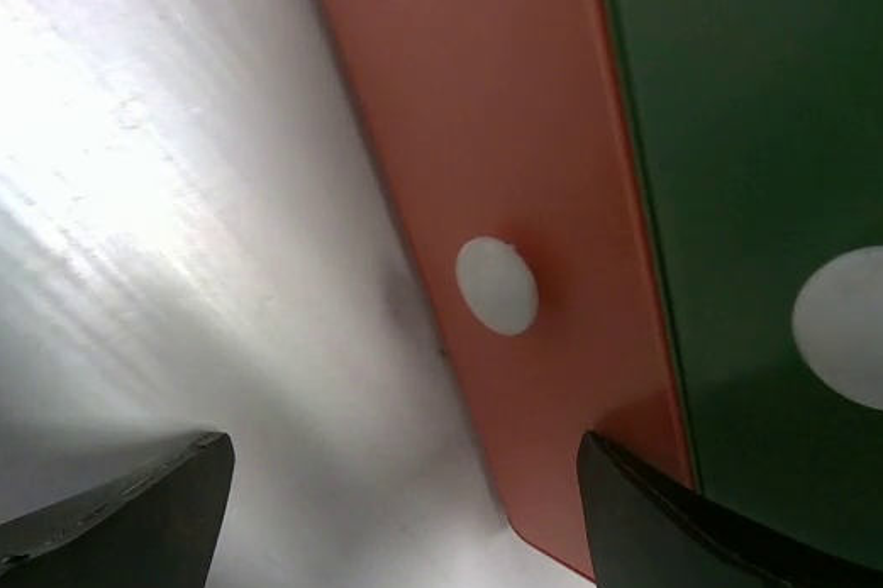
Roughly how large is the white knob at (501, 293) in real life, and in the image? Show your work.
Physical size ≈ 2.1 cm
Opposite edges: (475, 240), (521, 332)
Apparent size = √((521 - 475)² + (332 - 240)²) = 103 px
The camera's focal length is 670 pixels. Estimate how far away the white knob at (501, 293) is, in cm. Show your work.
Depth = focal length · physical size / apparent size = 670 · 2.1 / 103 = 13.7 cm
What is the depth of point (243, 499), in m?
0.155
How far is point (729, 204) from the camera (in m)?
0.084
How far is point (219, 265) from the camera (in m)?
0.141
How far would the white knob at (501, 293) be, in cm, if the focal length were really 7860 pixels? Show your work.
Depth = focal length · physical size / apparent size = 7860 · 2.1 / 103 = 160.3 cm
